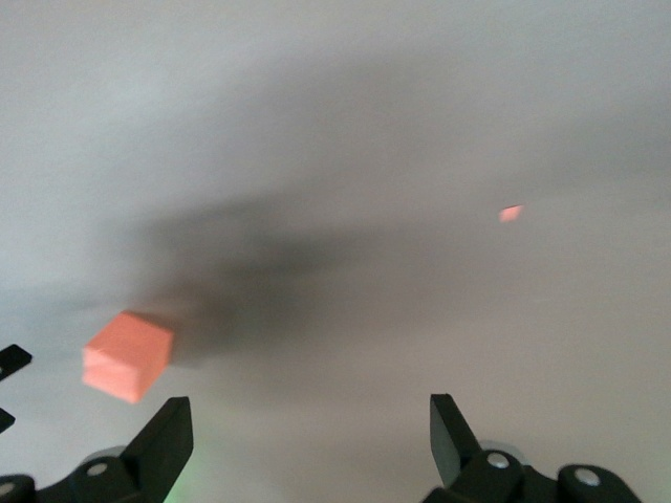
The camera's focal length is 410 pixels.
How much reach is still needed along the approach axis to get level with the orange block seen at <127, 356>? In inches, please. Answer: about 8.6 inches
Do I correct left or right to get aligned with the orange block seen at <127, 356>? Answer: left
